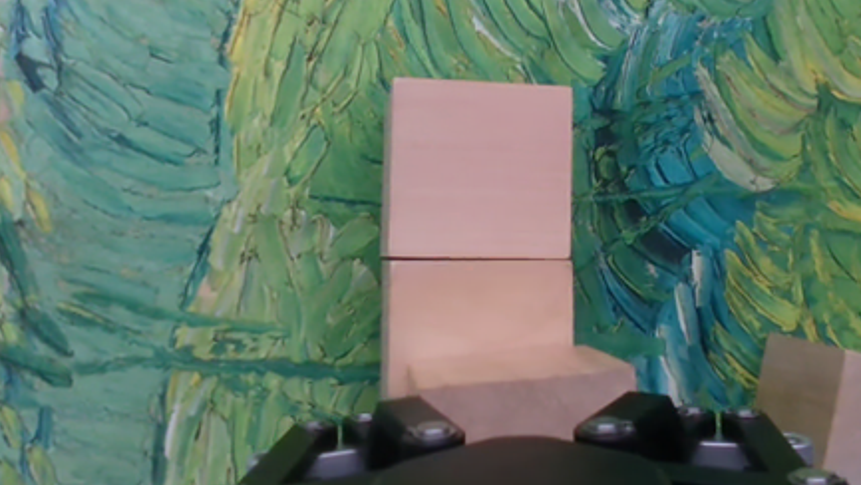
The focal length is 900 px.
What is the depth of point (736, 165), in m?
0.37
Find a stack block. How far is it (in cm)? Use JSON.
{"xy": [482, 354], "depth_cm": 28.8}
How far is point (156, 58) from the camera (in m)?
0.33
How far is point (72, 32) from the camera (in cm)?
32.3
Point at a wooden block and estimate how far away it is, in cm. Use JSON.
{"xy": [464, 307], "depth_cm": 28.9}
